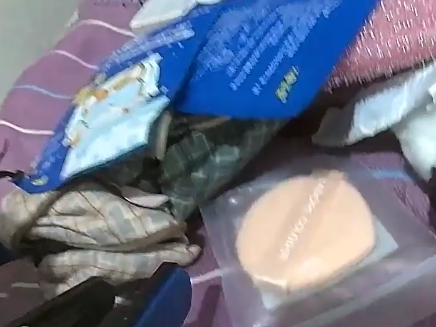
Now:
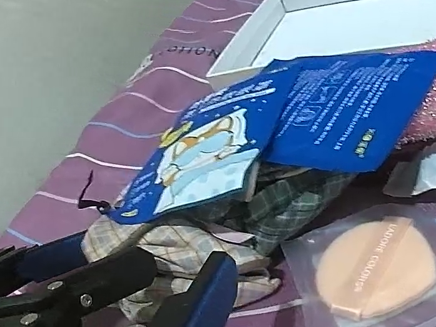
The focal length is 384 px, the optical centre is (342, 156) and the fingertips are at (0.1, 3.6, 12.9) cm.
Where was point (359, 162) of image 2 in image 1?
[281, 107]
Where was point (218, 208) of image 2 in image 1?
[129, 168]
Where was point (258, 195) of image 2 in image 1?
[169, 150]
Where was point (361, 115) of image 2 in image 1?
[285, 55]
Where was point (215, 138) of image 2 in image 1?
[125, 88]
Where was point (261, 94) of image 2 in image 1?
[179, 38]
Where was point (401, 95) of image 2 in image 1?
[332, 32]
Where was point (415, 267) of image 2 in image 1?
[349, 229]
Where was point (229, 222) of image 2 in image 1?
[144, 184]
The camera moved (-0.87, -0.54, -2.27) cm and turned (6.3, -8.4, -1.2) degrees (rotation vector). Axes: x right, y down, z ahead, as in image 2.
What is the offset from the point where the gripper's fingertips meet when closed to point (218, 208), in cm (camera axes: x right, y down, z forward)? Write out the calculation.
Match in image 1: (129, 168)
Lens distortion: too large to triangulate
Depth by eye ~ 17.1 cm
Right of the camera ~ -5.8 cm
Down from the camera ~ 2.4 cm
Offset = (right, down, depth) - fingertips = (-5.8, 2.4, 17.1) - (0.1, 3.6, 12.9) = (-5.9, -1.2, 4.2) cm
Between the fingers? no
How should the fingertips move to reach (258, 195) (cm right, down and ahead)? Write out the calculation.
Match in image 1: (169, 150)
Lens distortion: too large to triangulate
Depth by eye ~ 17.1 cm
Right of the camera = (x - centre x) * depth / focal length = (258 - 342) * 17.1 / 384 = -3.7 cm
Down from the camera = (y - centre y) * depth / focal length = (195 - 156) * 17.1 / 384 = 1.7 cm
Offset = (right, down, depth) - fingertips = (-3.7, 1.7, 17.1) - (0.1, 3.6, 12.9) = (-3.8, -1.9, 4.2) cm
Between the fingers? no
